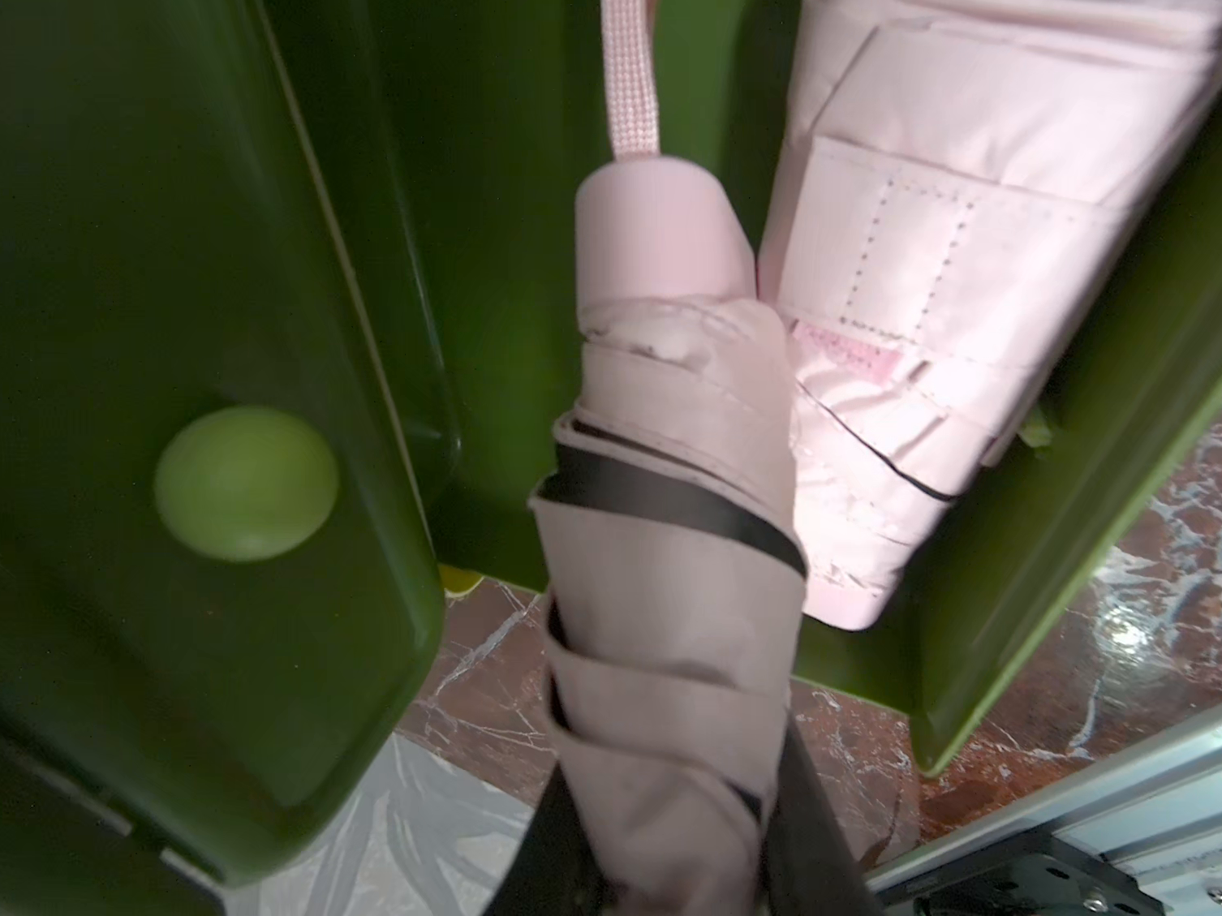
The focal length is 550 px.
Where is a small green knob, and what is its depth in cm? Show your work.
Pixel: (249, 471)
Edge pixels: (246, 406), (246, 561)
Apparent size = 561 - 406 = 155 px
Actual size ≈ 2.3 cm
Distance from the camera = focal length * actual size / apparent size = 550 * 2.3 / 155 = 8.2 cm
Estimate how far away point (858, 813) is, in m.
0.32
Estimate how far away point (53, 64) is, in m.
0.07
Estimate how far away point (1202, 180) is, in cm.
8.6
